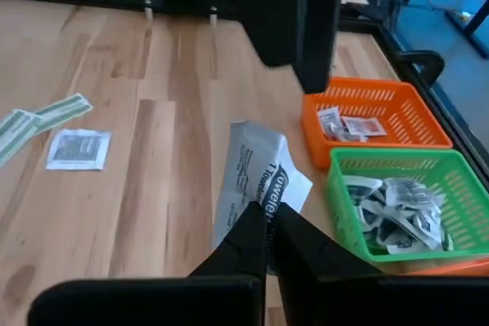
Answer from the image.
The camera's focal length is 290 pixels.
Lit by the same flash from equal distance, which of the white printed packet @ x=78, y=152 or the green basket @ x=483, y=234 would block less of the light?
the white printed packet

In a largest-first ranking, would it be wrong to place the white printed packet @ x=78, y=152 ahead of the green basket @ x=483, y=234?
yes

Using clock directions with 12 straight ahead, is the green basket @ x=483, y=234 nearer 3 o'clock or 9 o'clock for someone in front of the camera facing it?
9 o'clock

